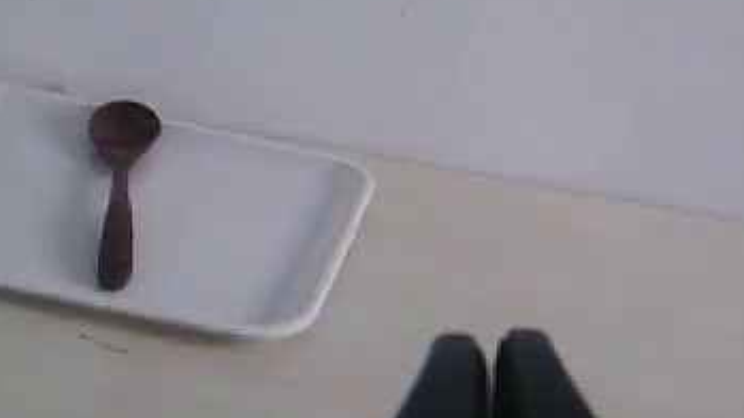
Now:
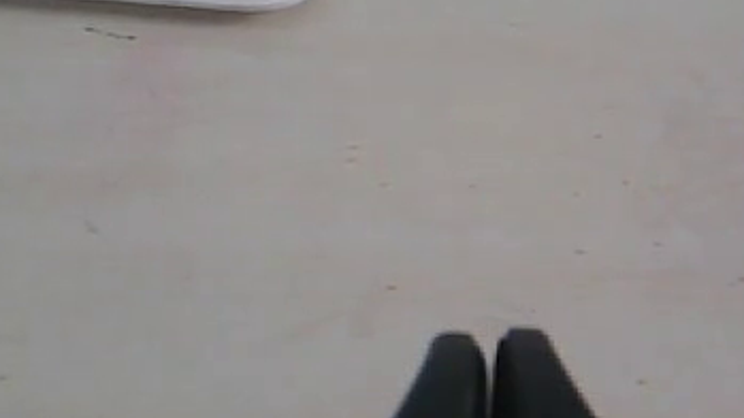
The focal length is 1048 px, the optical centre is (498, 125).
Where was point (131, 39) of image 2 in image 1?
[123, 352]
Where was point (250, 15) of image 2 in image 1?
[241, 342]
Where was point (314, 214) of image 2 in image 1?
out of view
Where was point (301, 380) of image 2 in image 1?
out of view
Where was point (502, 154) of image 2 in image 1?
out of view
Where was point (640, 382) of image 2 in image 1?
out of view
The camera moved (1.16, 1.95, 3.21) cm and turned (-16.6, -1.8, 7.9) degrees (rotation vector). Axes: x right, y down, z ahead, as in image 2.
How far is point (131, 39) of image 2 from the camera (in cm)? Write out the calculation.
In image 1: (123, 352)
Lens distortion: small
Without the rotation = (123, 352) rotated by (16.6, 1.8, -7.9) degrees = (182, 90)
Disparity in x = 182 − 131 = 51 px
Pixels from centre = 182 − 498 = -316 px
Depth = (focal length × move right − pixels from centre × move ahead) ÷ disparity = (1048 × 1.16 − (-316) × 3.21) ÷ 51 = (1215.68 − (-1014.36)) ÷ 51 = 2230.04 ÷ 51 = 43.7 cm
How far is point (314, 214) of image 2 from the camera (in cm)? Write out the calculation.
In image 1: out of view, so can't triangulate
Depth by eye ≈ 37.2 cm
